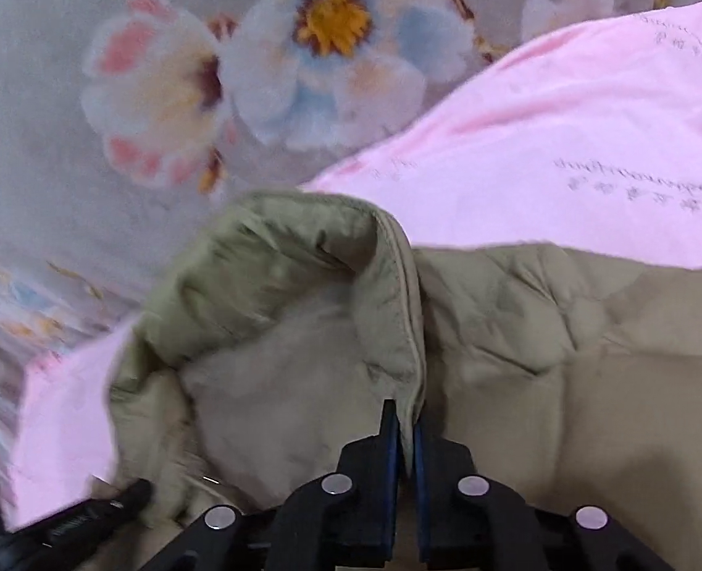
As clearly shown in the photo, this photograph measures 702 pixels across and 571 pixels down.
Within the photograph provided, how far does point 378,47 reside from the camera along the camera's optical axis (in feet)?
0.921

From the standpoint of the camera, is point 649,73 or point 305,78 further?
point 305,78

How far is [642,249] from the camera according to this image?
14.5 centimetres

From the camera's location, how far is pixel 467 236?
0.715ft

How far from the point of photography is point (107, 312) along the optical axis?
0.507 meters

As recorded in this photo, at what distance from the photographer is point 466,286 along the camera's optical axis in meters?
0.165

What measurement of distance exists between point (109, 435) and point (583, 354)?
467 millimetres

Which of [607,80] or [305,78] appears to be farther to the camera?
[305,78]

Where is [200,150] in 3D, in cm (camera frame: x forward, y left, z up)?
(34.5, 15.3, 13.5)

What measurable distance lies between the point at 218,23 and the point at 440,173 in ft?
0.745

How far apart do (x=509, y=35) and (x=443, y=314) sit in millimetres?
277

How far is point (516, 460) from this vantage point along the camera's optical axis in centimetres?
11.4

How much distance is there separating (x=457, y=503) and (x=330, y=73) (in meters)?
0.329

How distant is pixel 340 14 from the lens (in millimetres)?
255

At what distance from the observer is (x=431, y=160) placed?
0.975 ft

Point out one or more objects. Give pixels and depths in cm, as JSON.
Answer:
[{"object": "pink sheet", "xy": [684, 126], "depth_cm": 16.4}]

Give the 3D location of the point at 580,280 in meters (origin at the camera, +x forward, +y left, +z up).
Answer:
(0.142, -0.097, 0.003)
